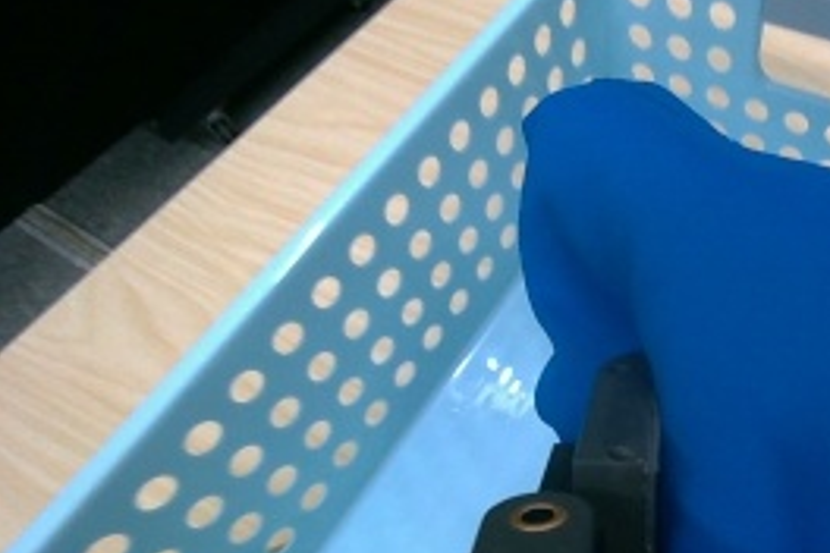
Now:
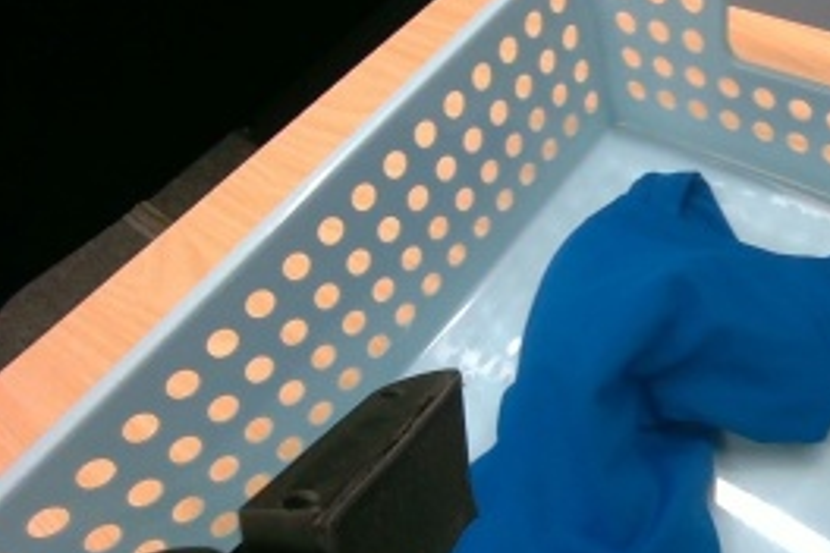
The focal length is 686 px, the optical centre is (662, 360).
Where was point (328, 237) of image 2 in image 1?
[323, 299]
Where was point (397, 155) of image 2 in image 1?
[399, 198]
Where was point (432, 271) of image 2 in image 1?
[433, 323]
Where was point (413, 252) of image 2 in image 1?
[414, 305]
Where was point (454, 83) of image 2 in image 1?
[460, 111]
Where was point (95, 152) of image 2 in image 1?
out of view
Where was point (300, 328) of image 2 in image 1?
[291, 406]
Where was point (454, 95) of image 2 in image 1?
[460, 125]
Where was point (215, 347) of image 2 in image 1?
[194, 443]
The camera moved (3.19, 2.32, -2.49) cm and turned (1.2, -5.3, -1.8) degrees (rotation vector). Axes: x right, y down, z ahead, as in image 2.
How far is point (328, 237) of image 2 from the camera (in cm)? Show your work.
In image 1: (323, 299)
Lens distortion: small
Corrected for the turn = (323, 299) rotated by (-1.2, 5.3, 1.8) degrees = (401, 306)
Disparity in x = 401 − 328 = 73 px
Pixels from centre = 401 − 662 = -261 px
Depth = (focal length × move right − pixels from centre × move ahead) ÷ disparity = (686 × 3.19 − (-261) × (-2.49)) ÷ 73 = (2188.34 − 649.89) ÷ 73 = 1538.45 ÷ 73 = 21.1 cm
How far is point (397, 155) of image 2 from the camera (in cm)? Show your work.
In image 1: (399, 198)
Lens distortion: small
Corrected for the turn = (399, 198) rotated by (-1.2, 5.3, 1.8) degrees = (475, 211)
Disparity in x = 475 − 397 = 78 px
Pixels from centre = 475 − 662 = -187 px
Depth = (focal length × move right − pixels from centre × move ahead) ÷ disparity = (686 × 3.19 − (-187) × (-2.49)) ÷ 78 = (2188.34 − 465.63) ÷ 78 = 1722.71 ÷ 78 = 22.1 cm
